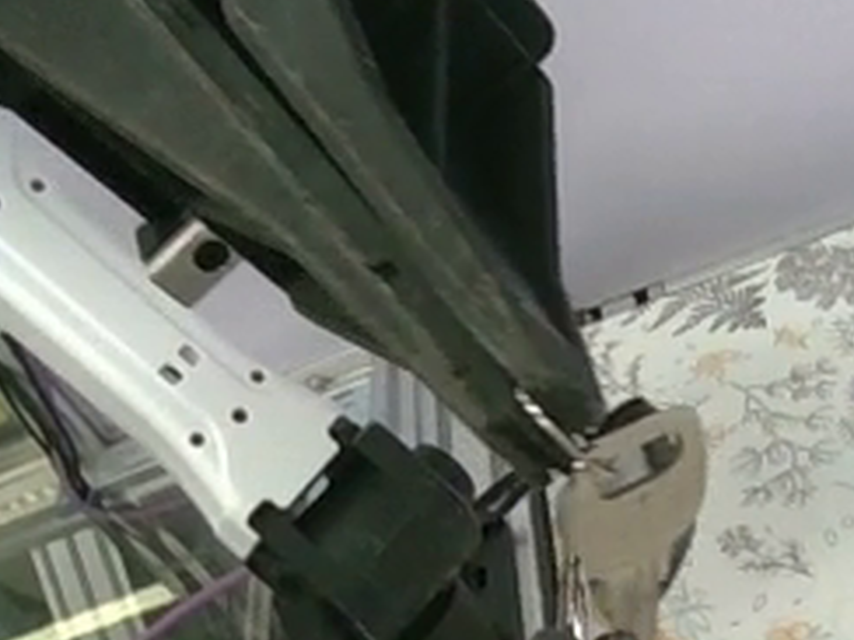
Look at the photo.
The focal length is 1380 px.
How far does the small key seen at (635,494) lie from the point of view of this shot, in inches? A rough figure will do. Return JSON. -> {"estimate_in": 7}
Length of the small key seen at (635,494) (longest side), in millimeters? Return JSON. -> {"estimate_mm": 25}
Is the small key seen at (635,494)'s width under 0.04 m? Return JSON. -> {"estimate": true}
